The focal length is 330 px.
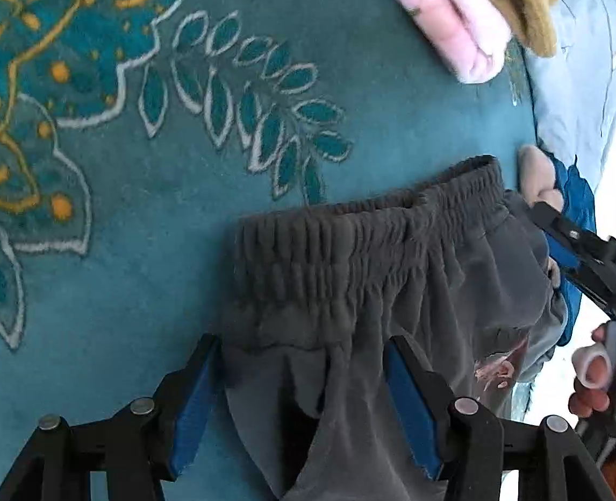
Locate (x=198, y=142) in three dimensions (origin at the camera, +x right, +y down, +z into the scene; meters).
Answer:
(-0.036, -0.035, 0.100)

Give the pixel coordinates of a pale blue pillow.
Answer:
(582, 65)

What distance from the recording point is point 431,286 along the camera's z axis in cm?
17.0

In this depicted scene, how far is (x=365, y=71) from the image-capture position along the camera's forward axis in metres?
0.152

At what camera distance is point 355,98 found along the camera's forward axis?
0.486ft

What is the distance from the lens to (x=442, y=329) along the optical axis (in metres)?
0.171

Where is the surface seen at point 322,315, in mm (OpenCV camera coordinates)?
(5, 24, 119)

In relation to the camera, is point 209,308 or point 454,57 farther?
point 454,57

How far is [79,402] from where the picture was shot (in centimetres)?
8.0

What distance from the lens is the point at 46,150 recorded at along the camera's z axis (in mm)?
68

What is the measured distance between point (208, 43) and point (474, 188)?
0.568 ft

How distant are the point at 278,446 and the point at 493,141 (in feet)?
1.075

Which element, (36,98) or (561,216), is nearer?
(36,98)

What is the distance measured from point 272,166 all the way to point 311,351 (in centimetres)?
6.9

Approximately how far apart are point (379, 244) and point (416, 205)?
0.040 metres

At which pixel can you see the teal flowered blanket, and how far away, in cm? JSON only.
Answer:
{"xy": [99, 265], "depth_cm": 8.3}

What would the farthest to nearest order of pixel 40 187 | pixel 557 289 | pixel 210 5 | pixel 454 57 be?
pixel 557 289 > pixel 454 57 > pixel 210 5 > pixel 40 187

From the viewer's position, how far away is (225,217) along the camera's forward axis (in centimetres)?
11.0

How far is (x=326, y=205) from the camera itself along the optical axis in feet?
0.461
